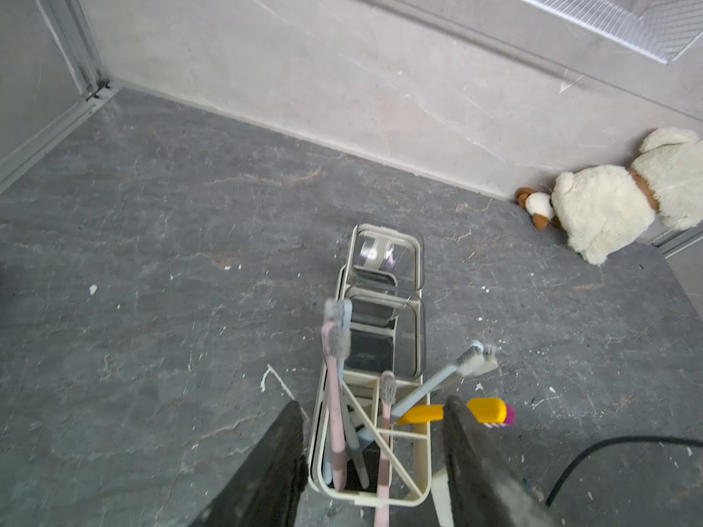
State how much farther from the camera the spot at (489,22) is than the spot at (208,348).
Around 0.06 meters
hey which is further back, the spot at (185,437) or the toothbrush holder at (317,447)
The spot at (185,437)
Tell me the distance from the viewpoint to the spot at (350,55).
Around 0.45 meters
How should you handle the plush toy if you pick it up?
Grip its soft body gently.
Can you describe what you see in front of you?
A pale-framed holder with several brushes in it sits on a grey, marbled surface between my dark gripper fingers, with a fluffy white plush toy near the wall, a wire rack above and a black cable at the right.
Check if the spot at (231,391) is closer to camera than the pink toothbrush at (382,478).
No
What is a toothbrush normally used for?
It is used for cleaning teeth.
